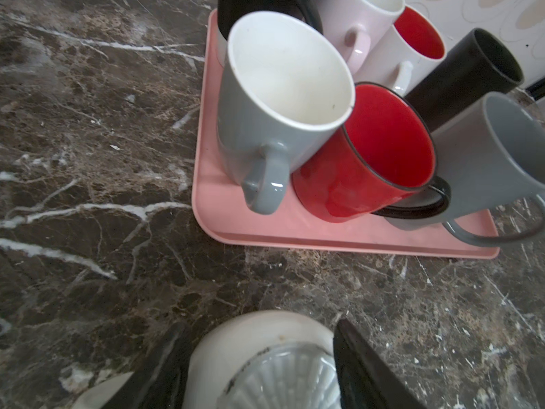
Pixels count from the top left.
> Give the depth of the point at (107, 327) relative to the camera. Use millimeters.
143 mm
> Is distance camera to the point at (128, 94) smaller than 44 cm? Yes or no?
yes
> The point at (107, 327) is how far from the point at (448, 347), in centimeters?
30.4 cm
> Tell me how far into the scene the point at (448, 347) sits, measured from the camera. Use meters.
0.238 m
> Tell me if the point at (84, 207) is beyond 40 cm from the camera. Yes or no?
no
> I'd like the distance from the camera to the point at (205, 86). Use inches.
9.0 in
